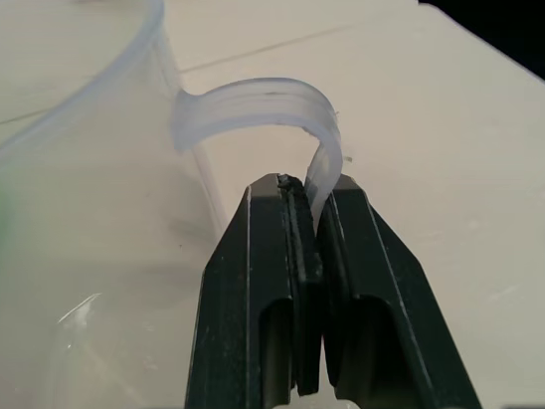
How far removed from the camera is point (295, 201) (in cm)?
7.2

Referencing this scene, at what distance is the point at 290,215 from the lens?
0.07m

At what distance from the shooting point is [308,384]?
6.6 cm

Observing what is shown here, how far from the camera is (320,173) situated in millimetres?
73

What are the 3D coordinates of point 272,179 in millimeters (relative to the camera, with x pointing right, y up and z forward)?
(0, 5, 76)

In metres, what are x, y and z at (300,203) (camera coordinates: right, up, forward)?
(0.005, 0.000, 0.072)

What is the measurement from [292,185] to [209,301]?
2.8 centimetres

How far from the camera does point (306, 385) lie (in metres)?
0.07

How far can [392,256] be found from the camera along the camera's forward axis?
0.06m

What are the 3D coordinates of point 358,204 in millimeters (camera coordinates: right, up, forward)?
(15, 0, 70)

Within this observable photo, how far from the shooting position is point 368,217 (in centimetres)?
6.8

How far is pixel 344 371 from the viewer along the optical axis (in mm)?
65

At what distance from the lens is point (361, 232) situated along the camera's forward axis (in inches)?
2.57
